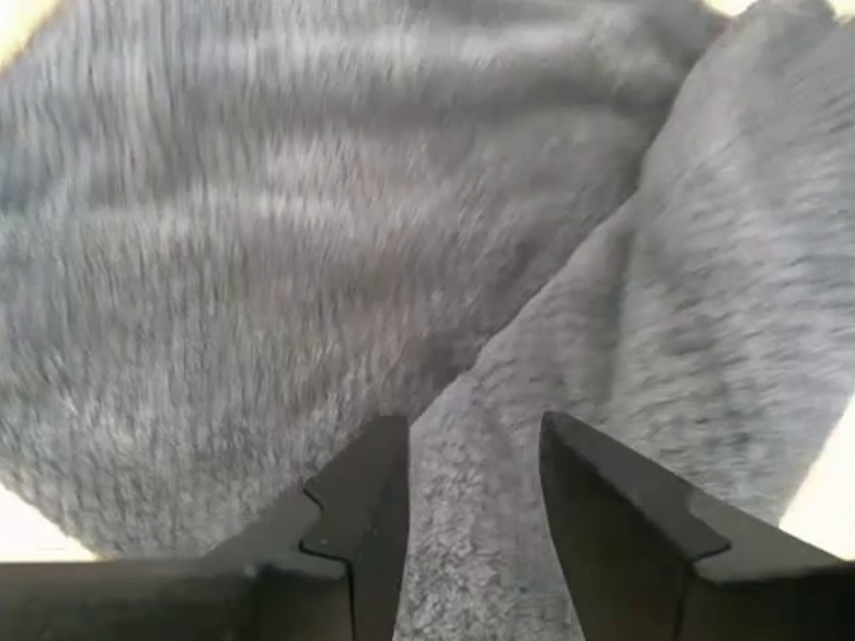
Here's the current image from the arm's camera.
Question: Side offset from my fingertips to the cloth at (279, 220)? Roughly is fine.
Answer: 0.08 m to the left

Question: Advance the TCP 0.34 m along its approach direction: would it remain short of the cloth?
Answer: no

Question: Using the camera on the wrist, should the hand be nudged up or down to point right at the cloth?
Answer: up

